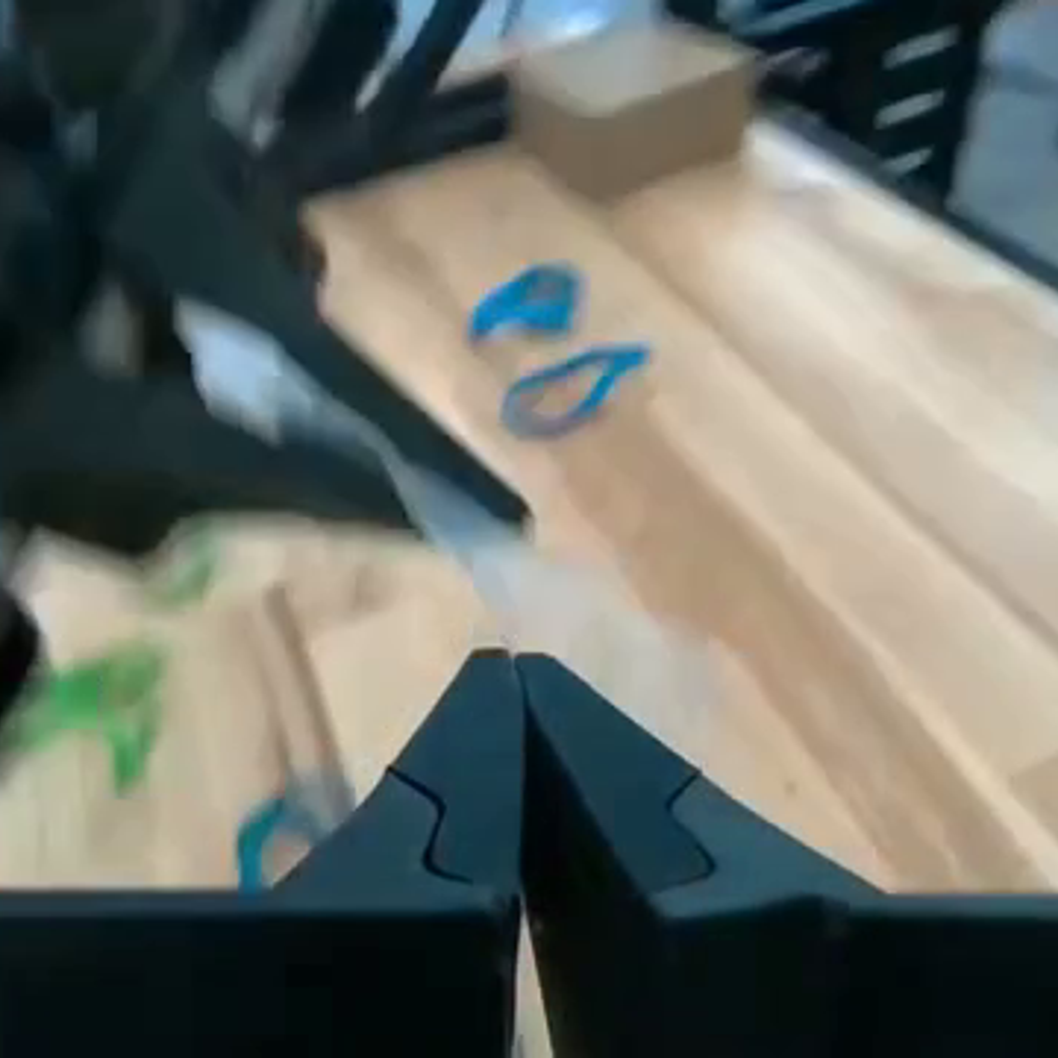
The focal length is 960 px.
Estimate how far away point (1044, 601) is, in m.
0.315
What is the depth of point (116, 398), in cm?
14.7
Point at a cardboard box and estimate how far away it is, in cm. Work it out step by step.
Location: (633, 101)
Endpoints: (519, 140), (752, 78)
Span in the image = √((752 − 519)² + (140 − 78)²) = 241 px
Physical span ≈ 14.0 cm
Depth = focal length × physical span / span in the image = 960 × 14.0 / 241 = 55.8 cm
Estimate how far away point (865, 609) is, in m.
0.325
